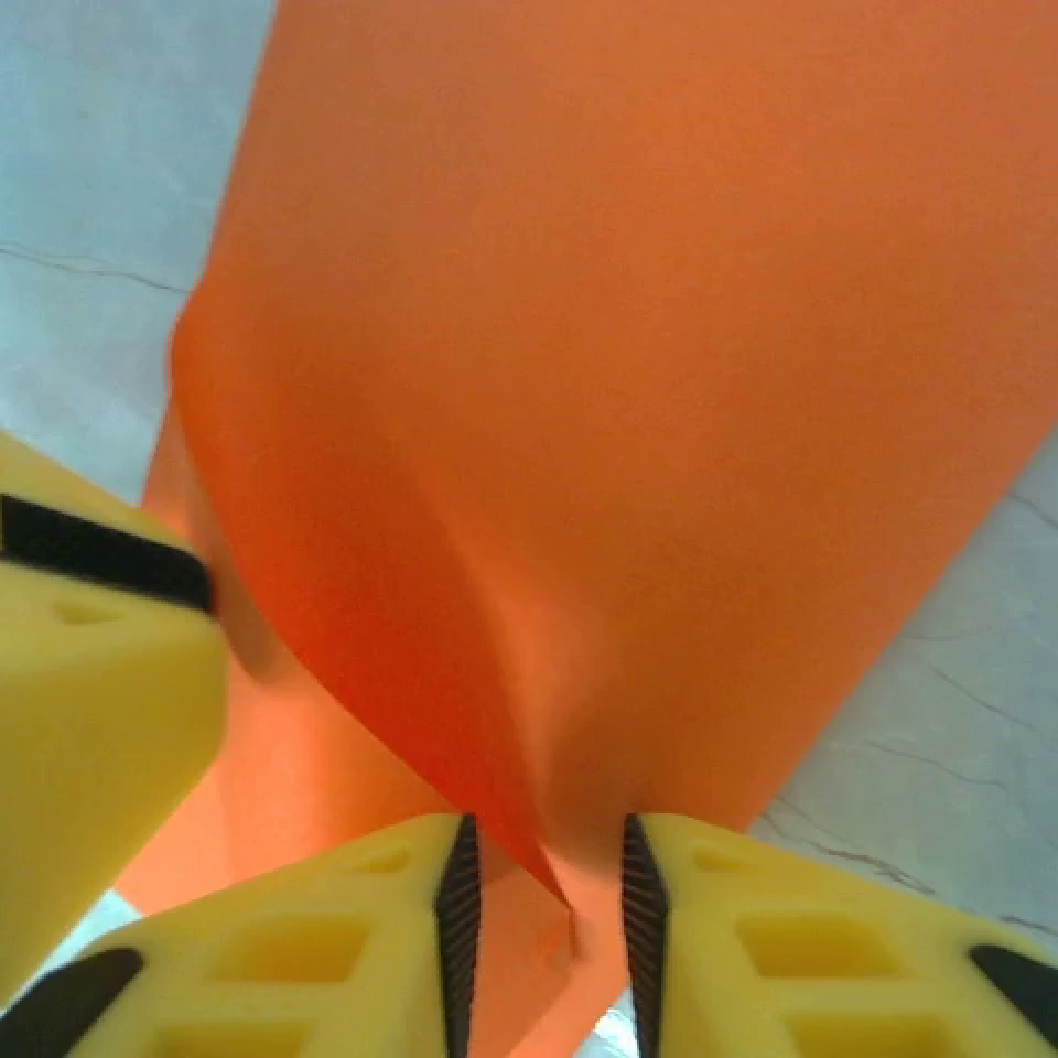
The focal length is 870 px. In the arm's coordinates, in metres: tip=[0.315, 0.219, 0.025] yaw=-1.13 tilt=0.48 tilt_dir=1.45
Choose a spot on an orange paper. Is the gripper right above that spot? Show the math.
Orange paper: at (622, 340)
Where the gripper would land: (583, 814)
Offset right in the image ≈ 0.003 m
Offset up in the image ≈ 0.054 m
Image right, in the arm's axes = (cos(yaw), sin(yaw)) = (cos(-1.13), sin(-1.13)) = (0.427, -0.904)
Image up, in the arm's axes = (-sin(yaw), cos(yaw)) = (0.904, 0.427)
Move = offset right * image right + offset up * image up = 0.003 * (0.427, -0.904) + 0.054 * (0.904, 0.427) = (0.050, 0.020) m
Goal = tip + move = (0.315, 0.219) + (0.050, 0.020) = (0.365, 0.239) m
Length of the move = sqrt(0.050^2 + 0.020^2) = 0.054 m
Lined up (within 0.02 m)? 0.054 >= 0.02, so no
